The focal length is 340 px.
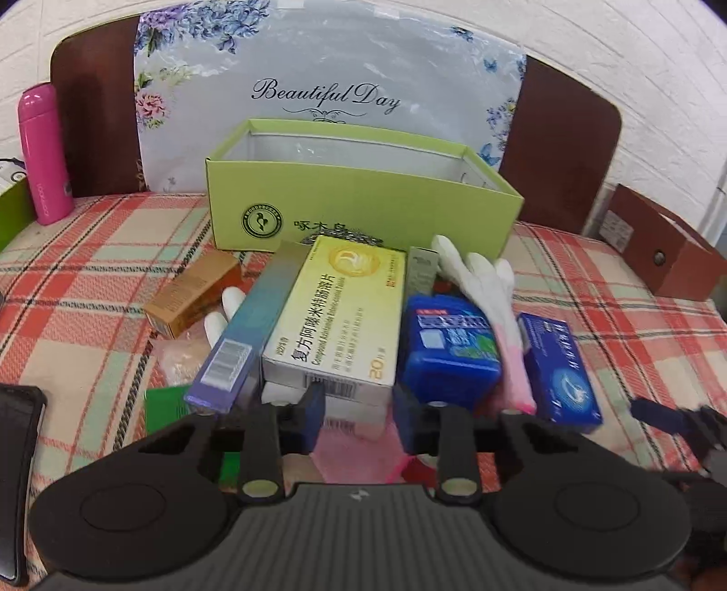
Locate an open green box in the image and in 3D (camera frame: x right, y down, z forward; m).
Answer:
(363,200), at (0.003, -0.083, 0.252)

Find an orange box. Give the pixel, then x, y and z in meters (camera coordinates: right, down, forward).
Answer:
(196, 295), at (-0.109, -0.008, 0.208)

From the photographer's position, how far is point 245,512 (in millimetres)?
52

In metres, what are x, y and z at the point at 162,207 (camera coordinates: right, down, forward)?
(-0.222, -0.113, 0.324)

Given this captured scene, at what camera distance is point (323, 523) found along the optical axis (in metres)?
0.05

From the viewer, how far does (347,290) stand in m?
0.18

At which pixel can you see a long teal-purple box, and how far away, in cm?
[248, 327], 15.5 cm

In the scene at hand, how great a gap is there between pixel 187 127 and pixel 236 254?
0.632 feet

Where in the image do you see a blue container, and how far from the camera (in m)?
(447,349), 0.168 m

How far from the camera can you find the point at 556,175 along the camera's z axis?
1.304 ft

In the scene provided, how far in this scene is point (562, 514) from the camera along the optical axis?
45mm

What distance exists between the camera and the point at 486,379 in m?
0.17

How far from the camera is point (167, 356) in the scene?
0.596 ft

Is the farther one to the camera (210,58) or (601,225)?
(601,225)

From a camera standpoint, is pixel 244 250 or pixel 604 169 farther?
pixel 604 169

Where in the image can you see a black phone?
(16,478)

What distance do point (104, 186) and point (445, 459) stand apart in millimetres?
499

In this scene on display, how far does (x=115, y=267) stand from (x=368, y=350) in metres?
0.24

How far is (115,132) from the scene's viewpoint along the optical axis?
0.977 ft

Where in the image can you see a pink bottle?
(42, 154)

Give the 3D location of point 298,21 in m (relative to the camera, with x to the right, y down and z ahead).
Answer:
(-0.063, -0.299, 0.255)

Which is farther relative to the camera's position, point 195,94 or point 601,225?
point 601,225

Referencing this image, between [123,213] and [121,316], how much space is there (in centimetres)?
17.7
